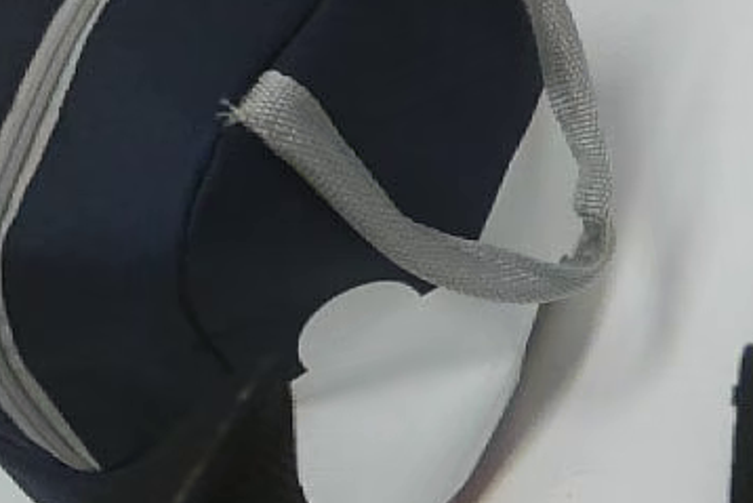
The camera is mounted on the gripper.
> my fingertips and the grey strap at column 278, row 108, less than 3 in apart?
No.
